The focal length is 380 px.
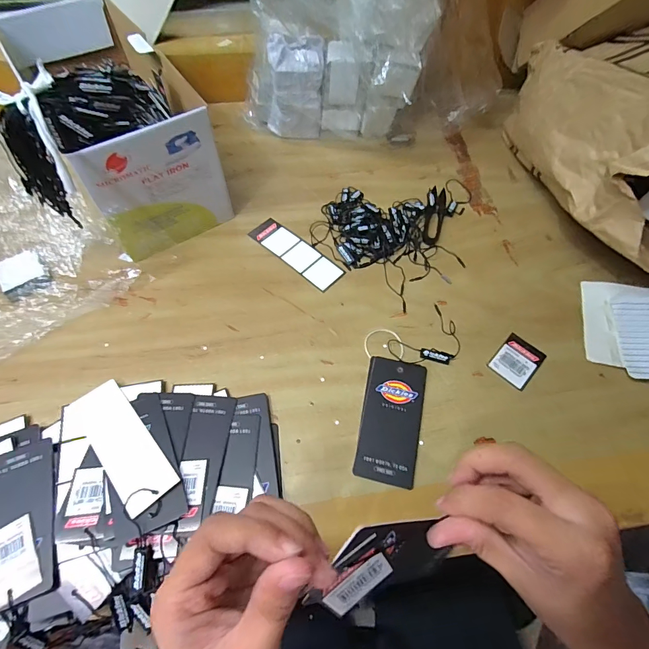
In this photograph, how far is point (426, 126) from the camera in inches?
21.17

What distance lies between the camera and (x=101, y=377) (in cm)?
34.7

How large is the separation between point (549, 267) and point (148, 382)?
43.7 cm

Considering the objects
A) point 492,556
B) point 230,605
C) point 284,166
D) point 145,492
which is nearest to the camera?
point 230,605

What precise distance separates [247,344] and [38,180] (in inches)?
8.94

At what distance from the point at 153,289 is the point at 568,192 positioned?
1.443 feet

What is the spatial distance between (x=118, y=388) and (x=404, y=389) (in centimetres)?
25.5

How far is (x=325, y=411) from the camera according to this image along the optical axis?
335 mm

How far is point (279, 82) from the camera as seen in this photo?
45.1 centimetres

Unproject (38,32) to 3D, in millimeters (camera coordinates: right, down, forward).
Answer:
(-330, -337, 434)

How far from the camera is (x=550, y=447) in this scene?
324 millimetres

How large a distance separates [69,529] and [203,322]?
0.638ft

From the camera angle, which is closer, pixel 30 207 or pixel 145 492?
pixel 145 492

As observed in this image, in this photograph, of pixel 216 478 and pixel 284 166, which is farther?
pixel 284 166

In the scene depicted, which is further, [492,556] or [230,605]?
[492,556]

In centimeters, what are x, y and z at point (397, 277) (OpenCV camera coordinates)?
(8.0, -5.2, 41.1)

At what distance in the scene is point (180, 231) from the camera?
416 millimetres

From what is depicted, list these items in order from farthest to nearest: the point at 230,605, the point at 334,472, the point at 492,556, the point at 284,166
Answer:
1. the point at 284,166
2. the point at 334,472
3. the point at 492,556
4. the point at 230,605

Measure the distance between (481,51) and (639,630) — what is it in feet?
1.807

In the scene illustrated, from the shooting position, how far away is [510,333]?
37.4cm

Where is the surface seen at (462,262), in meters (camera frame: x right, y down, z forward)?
(0.155, -0.069, 0.422)

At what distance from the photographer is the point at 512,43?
0.530m

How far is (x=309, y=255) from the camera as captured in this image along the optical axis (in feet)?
1.384
